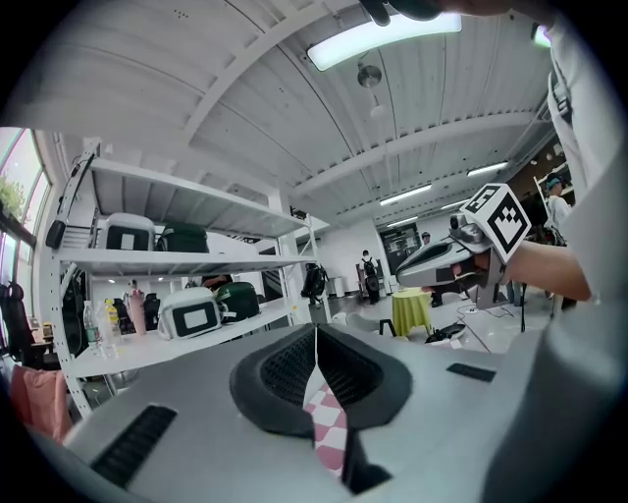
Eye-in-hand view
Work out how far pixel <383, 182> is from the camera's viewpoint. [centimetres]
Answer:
299.5 centimetres.
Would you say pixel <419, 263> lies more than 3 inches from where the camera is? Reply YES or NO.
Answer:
YES.
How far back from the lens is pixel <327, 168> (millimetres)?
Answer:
2352 millimetres.
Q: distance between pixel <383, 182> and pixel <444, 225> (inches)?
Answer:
144.2 inches.
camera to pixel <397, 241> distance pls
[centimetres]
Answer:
518.6 centimetres.
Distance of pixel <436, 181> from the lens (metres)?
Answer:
3.040 metres.
